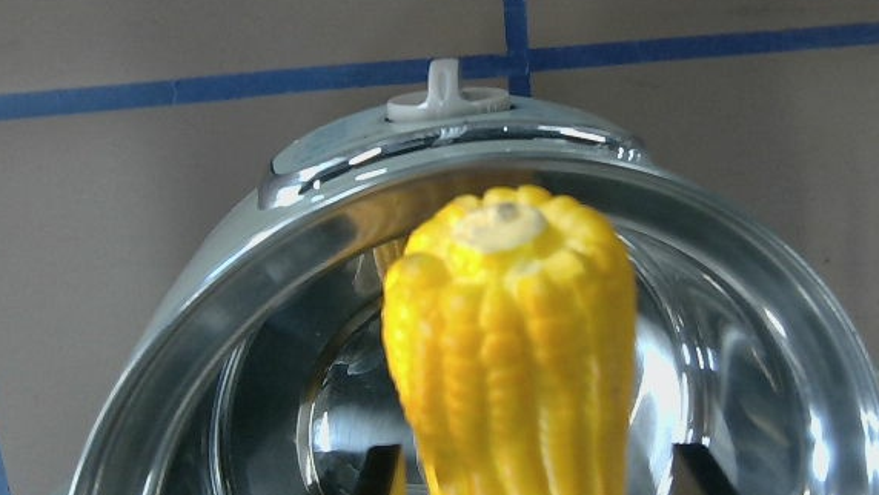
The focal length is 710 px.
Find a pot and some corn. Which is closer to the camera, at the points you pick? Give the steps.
Pot: at (245, 414), depth ≈ 26.1 cm
Corn: at (510, 292), depth ≈ 15.8 cm
Compare the depths: 15.8 < 26.1
Closer to the camera: corn
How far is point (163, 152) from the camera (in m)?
0.290
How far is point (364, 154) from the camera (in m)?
0.191
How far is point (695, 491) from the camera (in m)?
0.149
